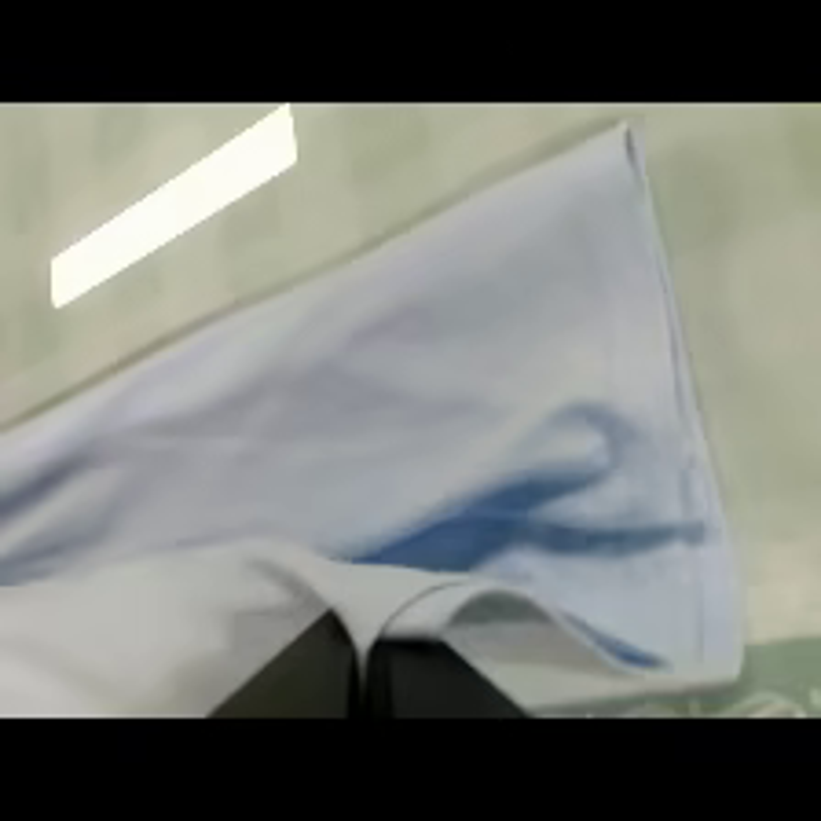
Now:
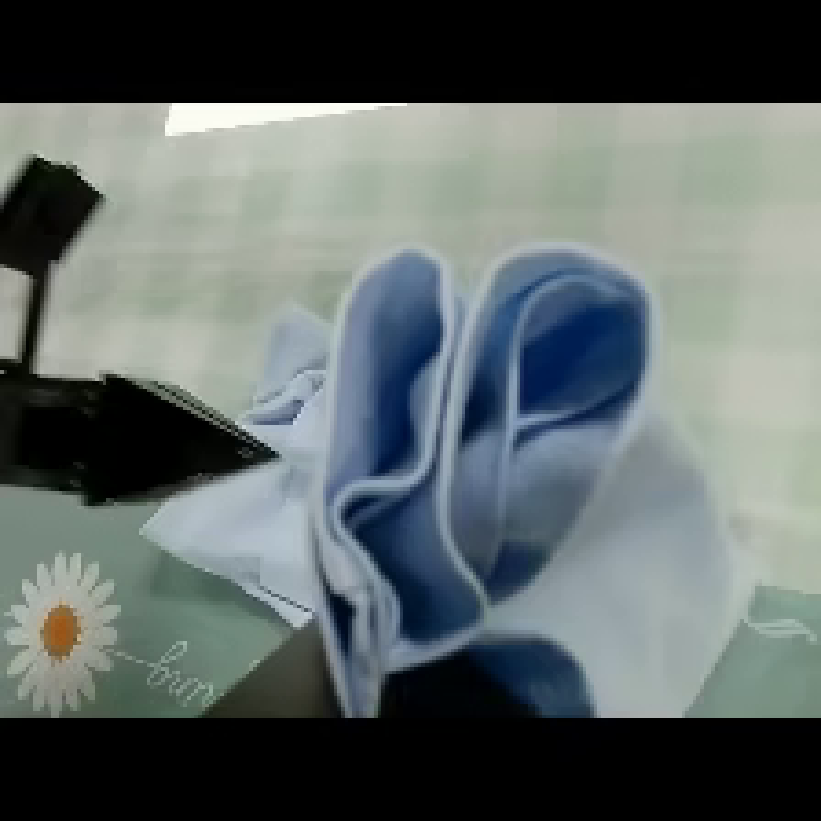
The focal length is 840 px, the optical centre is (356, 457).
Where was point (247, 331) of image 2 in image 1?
out of view
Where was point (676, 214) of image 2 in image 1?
[226, 273]
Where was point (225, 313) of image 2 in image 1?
out of view
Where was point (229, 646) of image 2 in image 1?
out of view
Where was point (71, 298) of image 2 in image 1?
out of view
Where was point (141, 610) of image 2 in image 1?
out of view
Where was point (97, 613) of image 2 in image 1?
out of view
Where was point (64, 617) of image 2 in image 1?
out of view
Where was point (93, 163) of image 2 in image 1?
out of view
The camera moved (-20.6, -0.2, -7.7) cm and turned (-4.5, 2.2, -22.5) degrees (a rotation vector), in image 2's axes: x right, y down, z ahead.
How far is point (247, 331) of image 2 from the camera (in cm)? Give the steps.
In image 1: out of view, so can't triangulate
Estimated depth ≈ 59.9 cm
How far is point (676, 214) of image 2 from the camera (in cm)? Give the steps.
In image 1: (226, 273)
Lens distortion: small
Without the rotation = (226, 273) rotated by (4.5, -2.2, 22.5) degrees = (286, 160)
Disparity in x = 286 - 676 = -390 px
Pixels from centre = 286 - 356 = -70 px
Depth = (focal length · move right - pixels from centre · move ahead) / disparity = (840 · (-20.6) - (-70) · (-7.7)) / (-390) = (-17304 - 539) / (-390) = -17843 / (-390) = 45.8 cm
